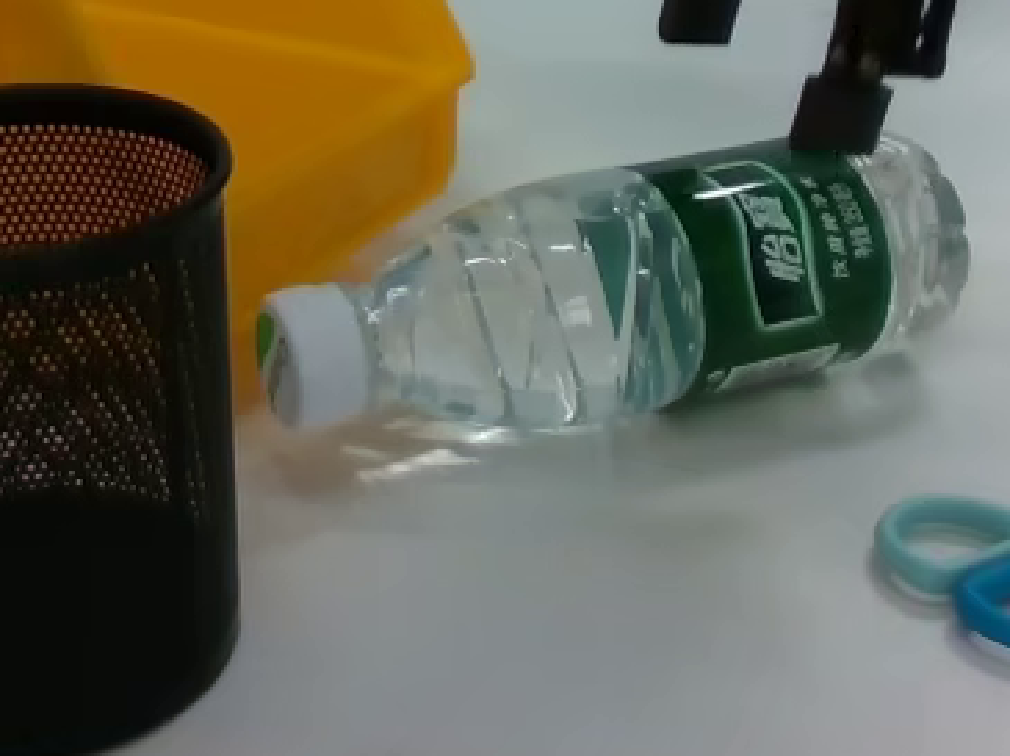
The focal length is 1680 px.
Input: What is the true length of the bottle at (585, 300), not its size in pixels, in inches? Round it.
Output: Roughly 7 inches
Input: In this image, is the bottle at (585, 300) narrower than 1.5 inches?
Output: Nope
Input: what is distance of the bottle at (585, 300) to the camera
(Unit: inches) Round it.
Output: Roughly 16 inches
